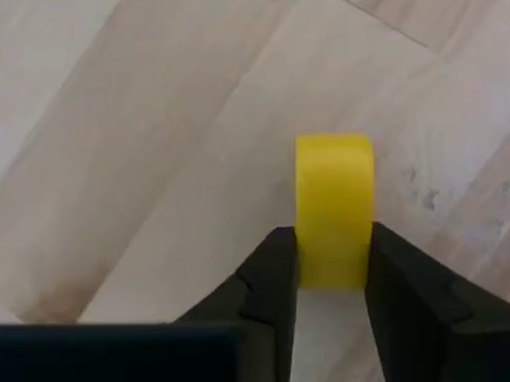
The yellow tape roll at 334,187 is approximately 1.7 centimeters in width.
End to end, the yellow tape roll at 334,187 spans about 3.6 centimeters.
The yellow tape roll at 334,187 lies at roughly 9.3 centimeters from the camera.
